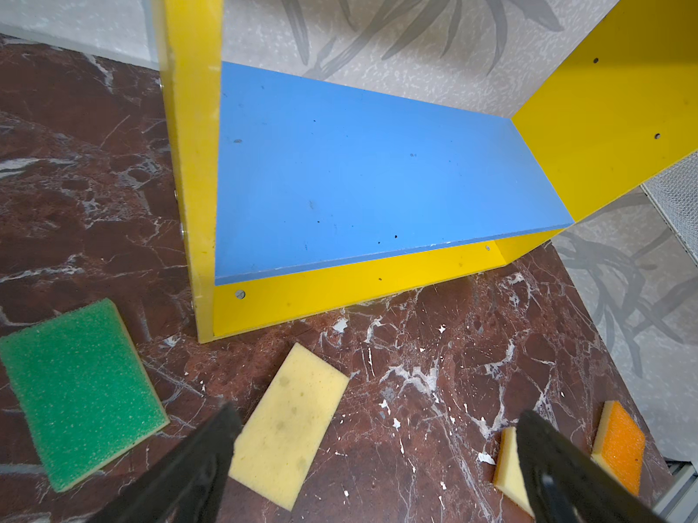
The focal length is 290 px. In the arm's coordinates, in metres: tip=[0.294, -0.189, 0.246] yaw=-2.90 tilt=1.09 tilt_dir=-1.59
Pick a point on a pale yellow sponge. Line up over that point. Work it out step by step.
Pale yellow sponge: at (275, 445)
Where the gripper would land: (262, 448)
Error right in the picture ≈ 0.011 m
Error up in the picture ≈ 0.002 m
Picture right, in the arm's axes = (cos(yaw), sin(yaw)) = (cos(-2.90), sin(-2.90)) = (-0.971, -0.239)
Picture up, in the arm's axes = (-sin(yaw), cos(yaw)) = (0.239, -0.971)
Move = error right × picture right + error up × picture up = 0.011 × (-0.971, -0.239) + 0.002 × (0.239, -0.971) = (-0.010, -0.005) m
Goal = tip + move = (0.294, -0.189) + (-0.010, -0.005) = (0.284, -0.194) m
Length of the move = √((-0.010)² + (-0.005)²) = 0.011 m
Already lined up (within 0.02 m)? 0.011 < 0.02, so yes
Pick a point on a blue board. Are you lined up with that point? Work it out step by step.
Blue board: at (357, 175)
Where the gripper would land: (262, 448)
Error right in the picture ≈ 0.028 m
Error up in the picture ≈ 0.208 m
Picture right, in the arm's axes = (cos(yaw), sin(yaw)) = (cos(-2.90), sin(-2.90)) = (-0.971, -0.239)
Picture up, in the arm's axes = (-sin(yaw), cos(yaw)) = (0.239, -0.971)
Move = error right × picture right + error up × picture up = 0.028 × (-0.971, -0.239) + 0.208 × (0.239, -0.971) = (0.023, -0.209) m
Goal = tip + move = (0.294, -0.189) + (0.023, -0.209) = (0.317, -0.398) m
Length of the move = √(0.023² + (-0.209)²) = 0.210 m
Lined up (within 0.02 m)? 0.210 ≥ 0.02, so no
